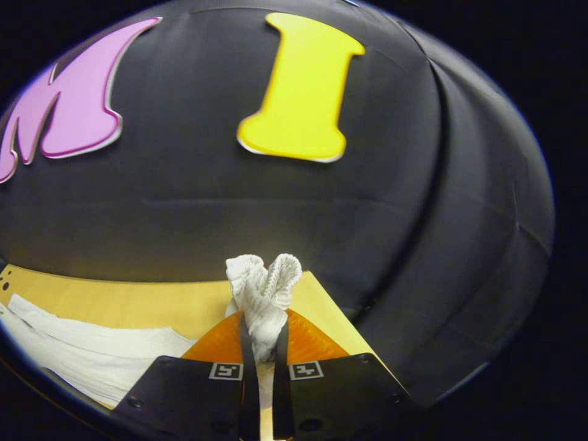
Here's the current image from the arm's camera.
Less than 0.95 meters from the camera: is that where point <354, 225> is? yes
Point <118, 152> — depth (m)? approximately 0.179 meters
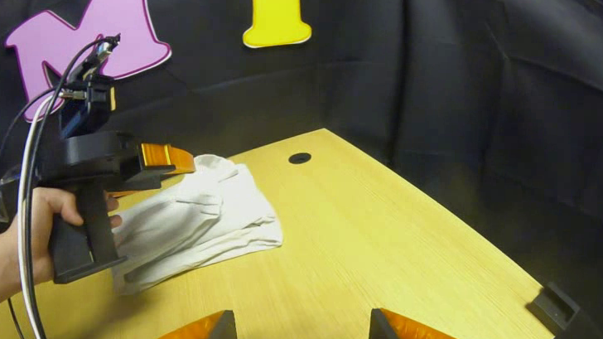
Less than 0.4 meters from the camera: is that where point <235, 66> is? no
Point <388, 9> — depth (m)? approximately 0.609 meters
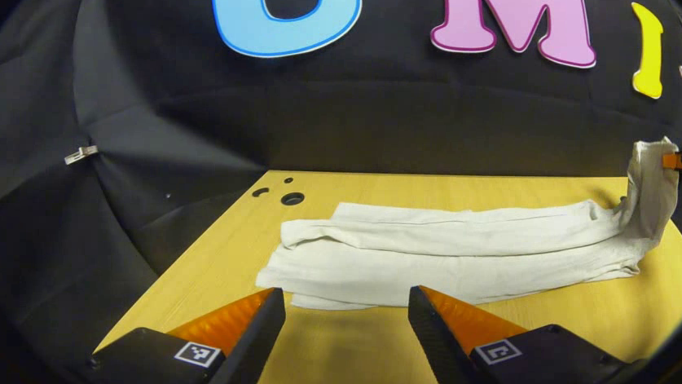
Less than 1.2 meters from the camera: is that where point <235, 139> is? yes
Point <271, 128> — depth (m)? approximately 0.574 meters
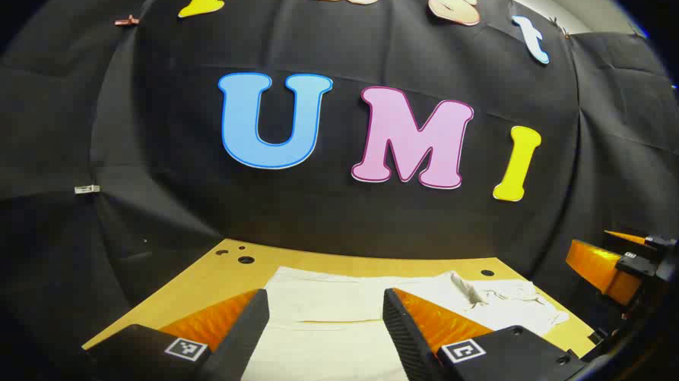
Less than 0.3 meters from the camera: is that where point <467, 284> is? no
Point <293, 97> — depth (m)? approximately 0.627 meters
